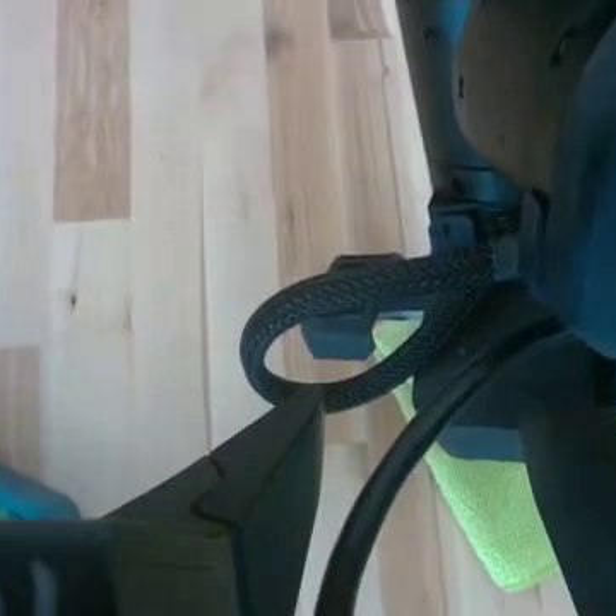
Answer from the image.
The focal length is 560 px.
Q: Please say if the pale lime-green towel at pixel (483, 486) is on the left or right of the tool.
A: right
Q: How much reach is still needed along the approach axis to get level with the pale lime-green towel at pixel (483, 486) (millimeters)?
A: 159 mm
Q: Which way, up or down in its own camera frame, should the end effector shift to point directly at the pale lime-green towel at pixel (483, 486)?
A: down
